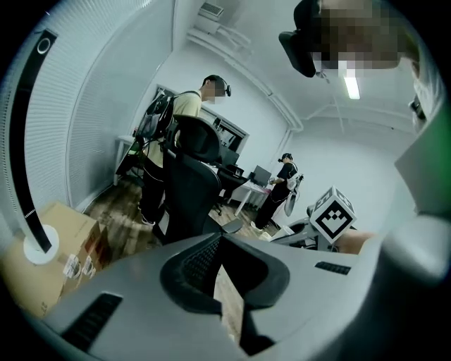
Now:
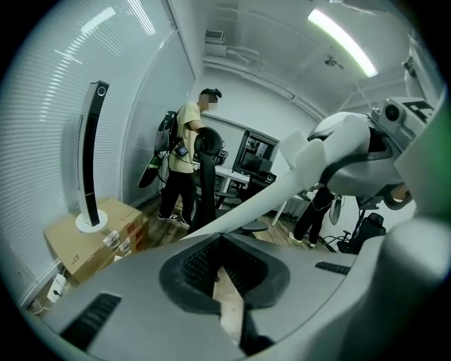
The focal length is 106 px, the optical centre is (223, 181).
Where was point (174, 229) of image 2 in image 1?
[136, 230]
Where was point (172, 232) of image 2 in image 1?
[134, 234]
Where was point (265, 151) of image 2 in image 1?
[232, 142]
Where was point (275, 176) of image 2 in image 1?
[242, 171]
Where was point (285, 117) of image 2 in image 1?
[258, 112]
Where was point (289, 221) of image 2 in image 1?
[250, 210]
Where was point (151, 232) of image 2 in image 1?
[111, 238]
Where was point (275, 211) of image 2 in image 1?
[239, 202]
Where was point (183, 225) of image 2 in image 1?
[145, 225]
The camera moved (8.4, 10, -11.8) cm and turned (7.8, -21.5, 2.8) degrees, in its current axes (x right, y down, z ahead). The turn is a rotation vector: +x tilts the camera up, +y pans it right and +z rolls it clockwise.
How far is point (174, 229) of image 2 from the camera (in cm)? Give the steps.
In image 1: (136, 230)
Lens distortion: too large to triangulate
Estimated depth ~ 121.2 cm
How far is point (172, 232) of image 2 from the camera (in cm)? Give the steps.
In image 1: (134, 234)
Lens distortion: too large to triangulate
Estimated depth ~ 115.8 cm
